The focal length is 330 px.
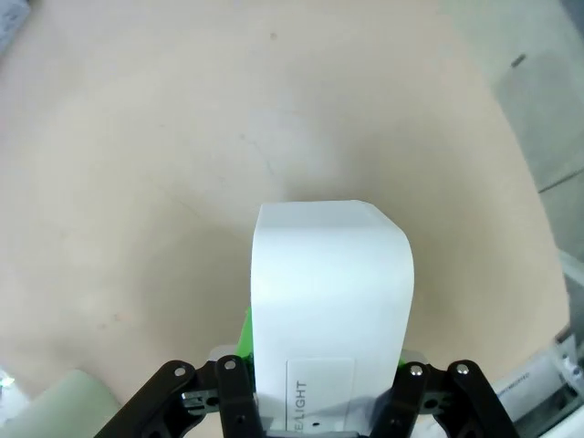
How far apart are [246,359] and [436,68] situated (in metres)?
0.179

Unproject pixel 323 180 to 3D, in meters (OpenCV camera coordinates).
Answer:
(0.018, -0.027, 0.188)

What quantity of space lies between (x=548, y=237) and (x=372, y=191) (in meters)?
0.135

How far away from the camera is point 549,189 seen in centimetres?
93.8

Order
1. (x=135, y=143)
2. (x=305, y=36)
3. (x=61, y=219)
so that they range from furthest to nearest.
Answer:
1. (x=61, y=219)
2. (x=135, y=143)
3. (x=305, y=36)

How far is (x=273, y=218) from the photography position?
10.2 cm

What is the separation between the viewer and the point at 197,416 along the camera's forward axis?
9.7cm

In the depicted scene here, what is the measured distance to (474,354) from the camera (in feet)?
0.682

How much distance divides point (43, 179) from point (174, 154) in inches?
4.92

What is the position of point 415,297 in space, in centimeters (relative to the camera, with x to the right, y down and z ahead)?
(8.0, 4.6, 20.1)

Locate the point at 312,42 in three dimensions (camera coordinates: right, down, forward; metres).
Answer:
(0.012, -0.105, 0.168)

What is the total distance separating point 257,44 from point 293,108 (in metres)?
0.044

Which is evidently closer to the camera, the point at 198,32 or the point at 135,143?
the point at 198,32

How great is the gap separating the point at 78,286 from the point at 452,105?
300mm

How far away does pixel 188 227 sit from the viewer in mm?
204

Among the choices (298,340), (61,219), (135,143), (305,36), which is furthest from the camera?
(61,219)

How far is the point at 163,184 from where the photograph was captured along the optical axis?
0.651ft

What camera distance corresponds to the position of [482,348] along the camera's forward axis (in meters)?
0.206

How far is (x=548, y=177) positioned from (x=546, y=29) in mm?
554

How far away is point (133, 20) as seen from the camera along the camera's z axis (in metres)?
0.171

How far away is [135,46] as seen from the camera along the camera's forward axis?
0.176 meters

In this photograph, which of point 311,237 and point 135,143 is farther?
point 135,143
